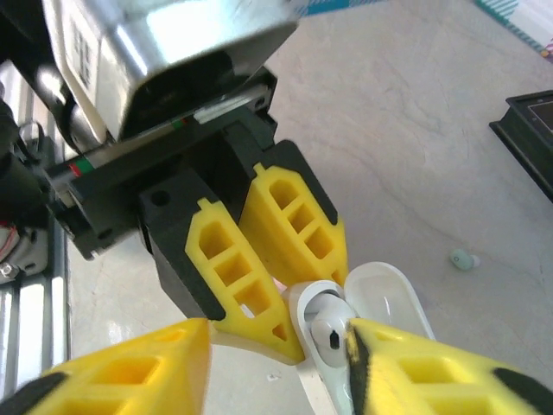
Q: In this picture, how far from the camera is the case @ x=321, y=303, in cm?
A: 11.6
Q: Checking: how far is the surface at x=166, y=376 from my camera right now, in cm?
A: 6.2
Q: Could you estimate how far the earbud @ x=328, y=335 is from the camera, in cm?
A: 10.8
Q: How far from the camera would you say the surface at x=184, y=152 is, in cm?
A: 11.8
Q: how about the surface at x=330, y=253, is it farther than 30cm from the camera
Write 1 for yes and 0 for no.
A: 0
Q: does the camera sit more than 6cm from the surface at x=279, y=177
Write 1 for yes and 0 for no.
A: 1
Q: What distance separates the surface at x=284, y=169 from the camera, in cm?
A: 12.9
